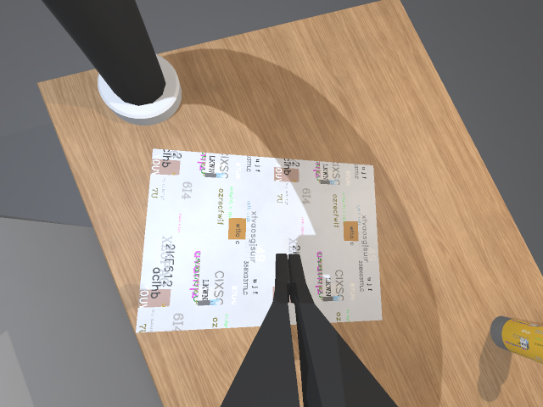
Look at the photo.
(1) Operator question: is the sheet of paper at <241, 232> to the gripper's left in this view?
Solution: Yes.
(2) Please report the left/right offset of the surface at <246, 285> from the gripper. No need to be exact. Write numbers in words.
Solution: Left: four centimetres.
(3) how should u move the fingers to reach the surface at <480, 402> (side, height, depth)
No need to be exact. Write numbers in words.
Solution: Right: twenty-seven centimetres; down: twenty-five centimetres; forward: eleven centimetres.
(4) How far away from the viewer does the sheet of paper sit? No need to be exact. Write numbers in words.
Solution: Thirty centimetres.
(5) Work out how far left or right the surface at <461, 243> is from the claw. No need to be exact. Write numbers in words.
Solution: Right: twenty-six centimetres.
